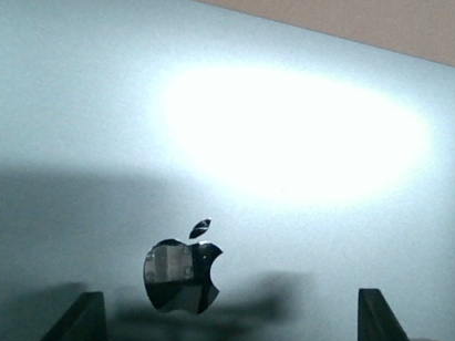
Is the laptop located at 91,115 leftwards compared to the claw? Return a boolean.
True
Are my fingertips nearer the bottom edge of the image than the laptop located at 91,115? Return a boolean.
True.
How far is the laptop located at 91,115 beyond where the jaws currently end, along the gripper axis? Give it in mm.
6 mm.
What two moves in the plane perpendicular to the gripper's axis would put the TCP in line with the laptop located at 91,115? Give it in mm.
Left by 55 mm; up by 70 mm.
